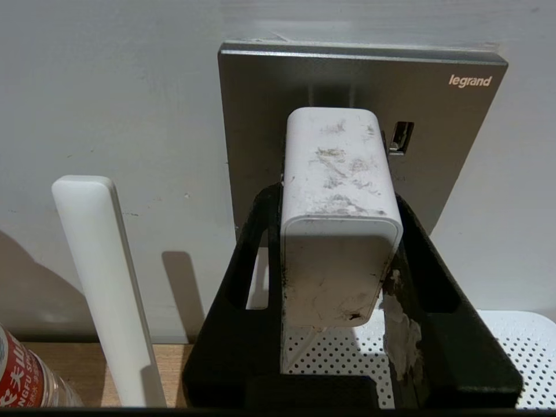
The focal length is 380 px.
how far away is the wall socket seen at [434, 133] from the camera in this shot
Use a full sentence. The camera sees the wall socket seen at [434, 133] at a depth of 0.123m.
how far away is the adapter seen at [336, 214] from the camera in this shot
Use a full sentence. The camera sees the adapter seen at [336, 214] at a depth of 0.087m.
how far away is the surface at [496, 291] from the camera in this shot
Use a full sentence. The camera sees the surface at [496, 291] at a depth of 0.204m.
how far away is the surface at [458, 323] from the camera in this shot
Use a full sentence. The camera sees the surface at [458, 323] at a depth of 0.071m.
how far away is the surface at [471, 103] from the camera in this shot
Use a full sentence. The camera sees the surface at [471, 103] at a depth of 0.115m.
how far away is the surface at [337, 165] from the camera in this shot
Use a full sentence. The camera sees the surface at [337, 165] at a depth of 0.098m.
